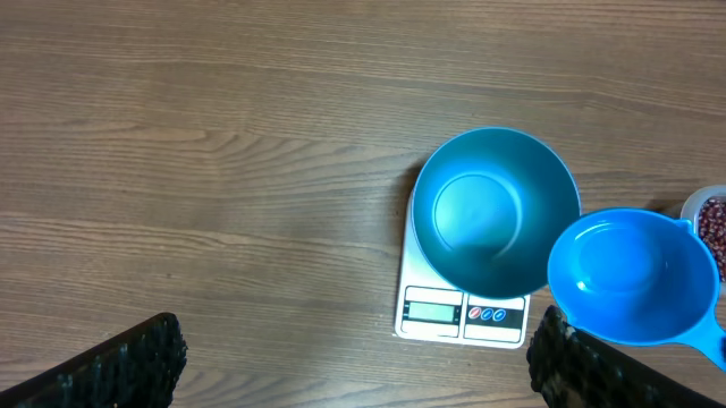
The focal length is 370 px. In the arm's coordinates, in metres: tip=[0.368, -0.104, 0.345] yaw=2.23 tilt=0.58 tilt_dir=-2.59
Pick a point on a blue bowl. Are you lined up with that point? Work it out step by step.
Blue bowl: pixel (495, 203)
Spot straight below the gripper: (341, 267)
Error right in the picture ≈ 0.172 m
Error up in the picture ≈ 0.075 m
Picture right, in the arm's axes = (cos(yaw), sin(yaw)) = (cos(2.23), sin(2.23)) = (-0.612, 0.790)
Picture up, in the arm's axes = (-sin(yaw), cos(yaw)) = (-0.790, -0.612)
Move = error right × picture right + error up × picture up = 0.172 × (-0.612, 0.790) + 0.075 × (-0.790, -0.612) = (-0.165, 0.090) m
Target = tip + move = (0.368, -0.104) + (-0.165, 0.090) = (0.203, -0.014) m
Length of the move = √((-0.165)² + 0.090²) = 0.188 m
Lined up (within 0.02 m)? 0.188 ≥ 0.02, so no
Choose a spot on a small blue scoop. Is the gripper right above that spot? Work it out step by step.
Small blue scoop: pixel (631, 271)
Spot straight below the gripper: (341, 267)
Error right in the picture ≈ 0.191 m
Error up in the picture ≈ 0.009 m
Picture right, in the arm's axes = (cos(yaw), sin(yaw)) = (cos(2.23), sin(2.23)) = (-0.612, 0.790)
Picture up, in the arm's axes = (-sin(yaw), cos(yaw)) = (-0.790, -0.612)
Move = error right × picture right + error up × picture up = 0.191 × (-0.612, 0.790) + 0.009 × (-0.790, -0.612) = (-0.124, 0.145) m
Target = tip + move = (0.368, -0.104) + (-0.124, 0.145) = (0.244, 0.041) m
Length of the move = √((-0.124)² + 0.145²) = 0.191 m
Lined up (within 0.02 m)? 0.191 ≥ 0.02, so no
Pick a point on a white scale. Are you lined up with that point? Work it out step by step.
White scale: pixel (445, 315)
Spot straight below the gripper: (341, 267)
Error right in the picture ≈ 0.121 m
Error up in the picture ≈ -0.053 m
Picture right, in the arm's axes = (cos(yaw), sin(yaw)) = (cos(2.23), sin(2.23)) = (-0.612, 0.790)
Picture up, in the arm's axes = (-sin(yaw), cos(yaw)) = (-0.790, -0.612)
Move = error right × picture right + error up × picture up = 0.121 × (-0.612, 0.790) + (-0.053) × (-0.790, -0.612) = (-0.032, 0.128) m
Target = tip + move = (0.368, -0.104) + (-0.032, 0.128) = (0.336, 0.024) m
Length of the move = √((-0.032)² + 0.128²) = 0.132 m
Lined up (within 0.02 m)? 0.132 ≥ 0.02, so no
